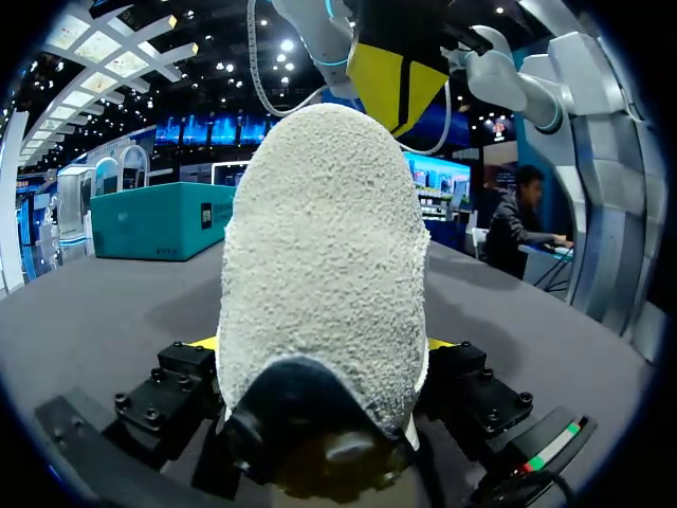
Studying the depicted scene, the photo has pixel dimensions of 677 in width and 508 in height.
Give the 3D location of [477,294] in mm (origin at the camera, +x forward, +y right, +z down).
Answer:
(257, 201, 57)

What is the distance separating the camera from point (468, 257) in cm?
45.4

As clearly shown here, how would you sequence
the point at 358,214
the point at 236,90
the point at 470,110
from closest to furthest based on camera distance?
the point at 358,214 → the point at 470,110 → the point at 236,90

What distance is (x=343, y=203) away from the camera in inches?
2.42

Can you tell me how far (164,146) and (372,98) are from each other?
6146mm

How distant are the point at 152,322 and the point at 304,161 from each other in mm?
208

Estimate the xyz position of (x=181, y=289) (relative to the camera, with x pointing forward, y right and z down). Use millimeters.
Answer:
(234, -189, 45)

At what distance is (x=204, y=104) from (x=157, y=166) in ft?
6.292

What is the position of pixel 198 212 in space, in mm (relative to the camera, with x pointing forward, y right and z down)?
(381, -262, -81)

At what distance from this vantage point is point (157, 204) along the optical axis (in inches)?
11.91

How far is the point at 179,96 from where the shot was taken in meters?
3.483

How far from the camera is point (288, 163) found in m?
0.063

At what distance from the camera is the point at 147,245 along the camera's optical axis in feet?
1.041

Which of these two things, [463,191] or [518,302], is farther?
[463,191]

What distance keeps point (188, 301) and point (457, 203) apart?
3126mm

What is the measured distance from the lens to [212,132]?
4190mm

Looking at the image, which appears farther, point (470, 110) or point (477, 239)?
point (470, 110)

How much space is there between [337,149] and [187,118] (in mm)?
6081

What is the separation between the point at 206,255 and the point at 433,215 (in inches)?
109.53

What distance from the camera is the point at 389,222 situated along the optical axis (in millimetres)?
62

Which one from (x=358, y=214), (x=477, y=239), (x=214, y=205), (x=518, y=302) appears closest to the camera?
(x=358, y=214)

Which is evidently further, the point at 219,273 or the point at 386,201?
the point at 219,273

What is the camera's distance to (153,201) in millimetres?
300
